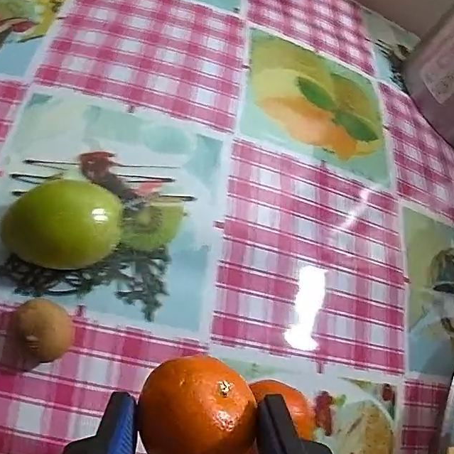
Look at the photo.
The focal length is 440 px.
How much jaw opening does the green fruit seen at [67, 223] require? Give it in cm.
3.7
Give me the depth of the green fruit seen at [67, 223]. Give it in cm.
16.8
